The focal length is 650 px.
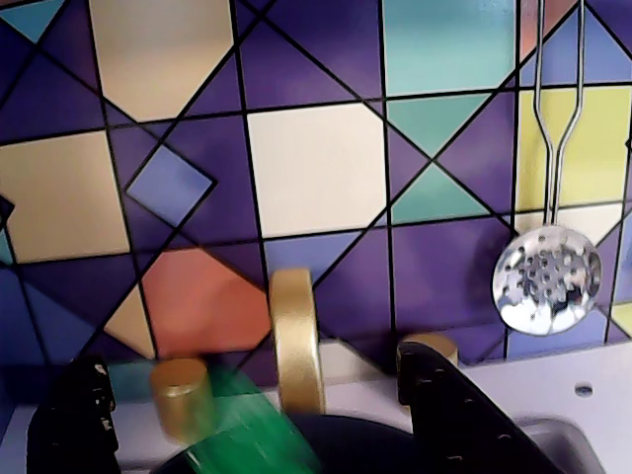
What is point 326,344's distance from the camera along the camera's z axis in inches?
12.08
